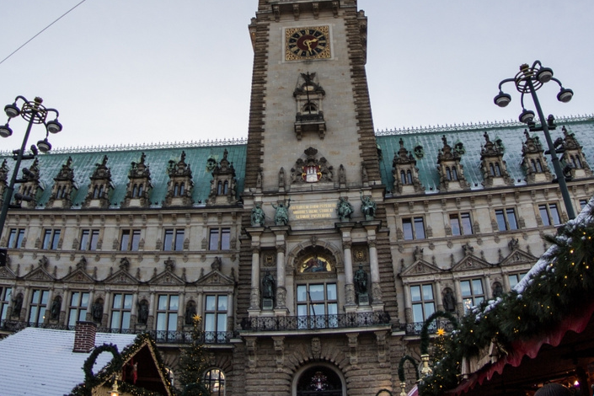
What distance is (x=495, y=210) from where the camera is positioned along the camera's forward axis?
3692 centimetres

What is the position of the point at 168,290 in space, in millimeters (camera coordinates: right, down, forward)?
(-7332, 5089, 38192)

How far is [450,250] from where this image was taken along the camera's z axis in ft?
119

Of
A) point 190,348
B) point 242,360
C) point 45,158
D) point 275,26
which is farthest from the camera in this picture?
point 45,158

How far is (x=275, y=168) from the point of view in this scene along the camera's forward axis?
3642 cm

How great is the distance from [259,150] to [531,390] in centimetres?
2576

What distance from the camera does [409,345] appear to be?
33119mm

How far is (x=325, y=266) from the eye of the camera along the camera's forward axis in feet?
113

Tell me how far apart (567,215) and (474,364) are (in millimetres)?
7072

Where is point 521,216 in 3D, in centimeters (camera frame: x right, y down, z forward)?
(1272, 94, 3643)

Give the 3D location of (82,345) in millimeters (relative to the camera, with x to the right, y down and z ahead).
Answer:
(-4985, 3350, 15765)

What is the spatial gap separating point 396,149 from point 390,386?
1691 centimetres

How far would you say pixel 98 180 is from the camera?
141ft

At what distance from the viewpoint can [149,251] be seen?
39.8 m

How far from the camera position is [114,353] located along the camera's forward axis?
575 inches

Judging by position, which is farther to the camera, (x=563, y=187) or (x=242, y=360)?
(x=242, y=360)

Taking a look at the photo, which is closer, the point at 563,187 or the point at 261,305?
the point at 563,187

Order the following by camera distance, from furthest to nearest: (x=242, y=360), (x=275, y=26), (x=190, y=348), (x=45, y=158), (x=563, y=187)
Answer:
(x=45, y=158), (x=275, y=26), (x=242, y=360), (x=190, y=348), (x=563, y=187)

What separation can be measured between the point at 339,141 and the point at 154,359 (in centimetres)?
2212

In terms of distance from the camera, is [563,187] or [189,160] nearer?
[563,187]

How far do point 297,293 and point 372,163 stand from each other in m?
8.19

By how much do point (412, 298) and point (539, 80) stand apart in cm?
2116

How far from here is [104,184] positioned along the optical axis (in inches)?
1690
